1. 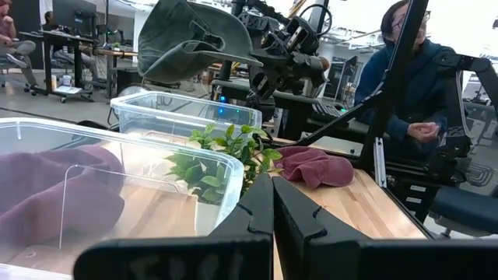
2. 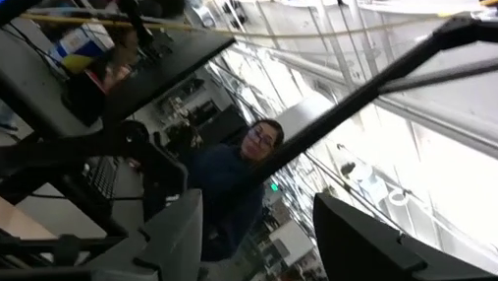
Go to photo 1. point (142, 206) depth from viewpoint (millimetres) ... 306
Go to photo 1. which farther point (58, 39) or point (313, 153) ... point (58, 39)
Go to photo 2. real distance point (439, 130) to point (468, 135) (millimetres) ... 234
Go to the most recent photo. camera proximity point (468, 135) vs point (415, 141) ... point (468, 135)
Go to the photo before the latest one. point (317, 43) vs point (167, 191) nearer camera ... point (167, 191)
